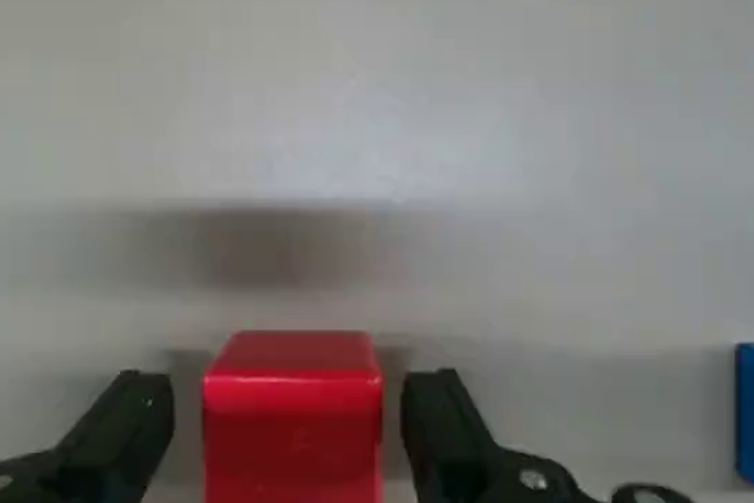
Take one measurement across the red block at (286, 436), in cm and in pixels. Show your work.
Real size ≈ 4.7 cm
Edge pixels: (203, 436), (381, 436)
Size in pixels = 381 - 203 = 178 px
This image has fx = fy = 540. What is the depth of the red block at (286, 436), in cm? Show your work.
Distance from the camera = focal length × real size / size in pixels = 540 × 4.7 / 178 = 14.3 cm
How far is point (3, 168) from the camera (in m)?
0.190
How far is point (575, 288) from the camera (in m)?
0.195
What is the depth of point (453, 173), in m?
0.193
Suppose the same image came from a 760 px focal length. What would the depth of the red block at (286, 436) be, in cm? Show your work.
Distance from the camera = focal length × real size / size in pixels = 760 × 4.7 / 178 = 20.1 cm
